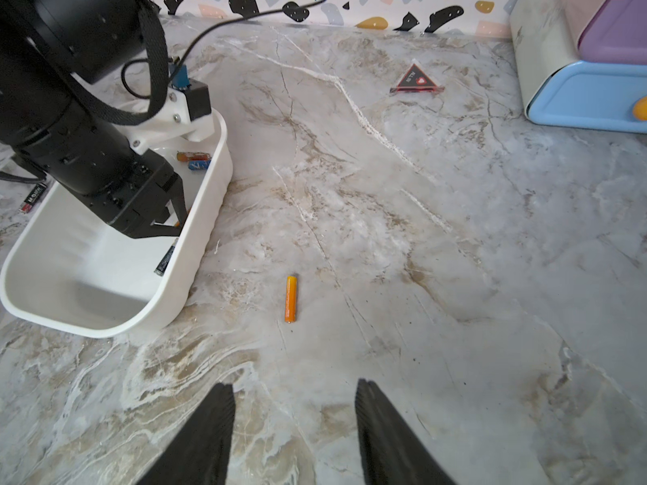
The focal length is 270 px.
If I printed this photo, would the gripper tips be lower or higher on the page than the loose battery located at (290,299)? The gripper tips are lower in the photo.
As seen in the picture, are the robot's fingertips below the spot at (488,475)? No.
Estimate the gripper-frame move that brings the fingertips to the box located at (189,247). Move 0.101 m left, 0.031 m down and 0.161 m forward.
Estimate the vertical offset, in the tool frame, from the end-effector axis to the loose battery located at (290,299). Move the gripper 0.079 m down.
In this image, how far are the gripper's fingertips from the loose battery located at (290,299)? About 0.172 m.
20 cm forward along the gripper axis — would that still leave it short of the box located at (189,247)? no
